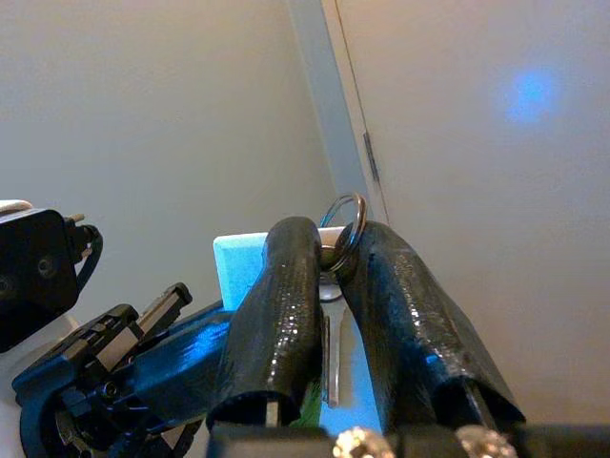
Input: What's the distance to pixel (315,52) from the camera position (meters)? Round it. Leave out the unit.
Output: 0.90
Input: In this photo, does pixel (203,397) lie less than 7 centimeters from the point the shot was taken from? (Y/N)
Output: N
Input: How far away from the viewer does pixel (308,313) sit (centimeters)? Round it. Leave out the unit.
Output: 6
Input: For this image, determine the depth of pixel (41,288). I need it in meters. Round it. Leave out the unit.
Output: 0.14
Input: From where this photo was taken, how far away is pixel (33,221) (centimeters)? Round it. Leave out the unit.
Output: 14
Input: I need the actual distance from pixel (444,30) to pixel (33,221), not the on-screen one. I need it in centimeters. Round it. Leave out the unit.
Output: 82
